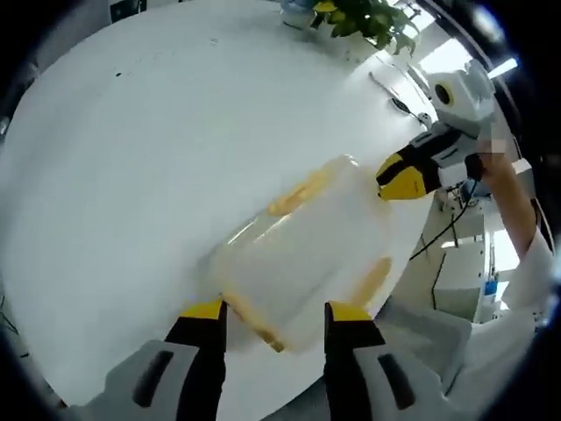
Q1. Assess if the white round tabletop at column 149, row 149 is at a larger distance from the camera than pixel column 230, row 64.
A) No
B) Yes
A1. A)

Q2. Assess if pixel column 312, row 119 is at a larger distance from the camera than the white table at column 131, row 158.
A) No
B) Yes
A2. B)

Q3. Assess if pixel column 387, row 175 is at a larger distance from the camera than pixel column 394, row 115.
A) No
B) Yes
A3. A)

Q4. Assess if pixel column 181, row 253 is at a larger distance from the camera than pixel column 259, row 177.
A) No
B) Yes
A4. A)

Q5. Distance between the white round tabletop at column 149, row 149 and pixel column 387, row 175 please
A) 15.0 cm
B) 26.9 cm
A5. B)

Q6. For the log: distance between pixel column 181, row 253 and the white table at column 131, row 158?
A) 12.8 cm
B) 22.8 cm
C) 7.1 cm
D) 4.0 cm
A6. A)

